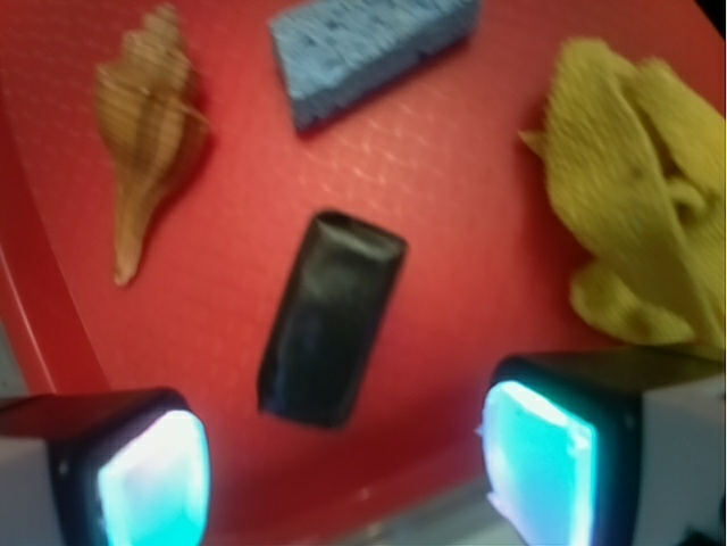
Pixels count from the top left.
Query: Tell me the distance from the camera to the surface at (x=26, y=125). Answer in inches. Just the number.
Result: 4.9
Query: How far would I have to move to get from the surface at (x=216, y=366) to the surface at (x=375, y=266) in a straight line? Answer in inches. Just the number.
Result: 2.7
Query: Please tell me the depth of the surface at (x=216, y=366) as seen from the camera. Answer in inches. Just the number.
Result: 4.7
Query: What's the depth to the surface at (x=693, y=27)? Answer in inches. Just the number.
Result: 4.4
Query: Please report the distance between the lens and the surface at (x=23, y=308). Answer in inches. Just the number.
Result: 4.2
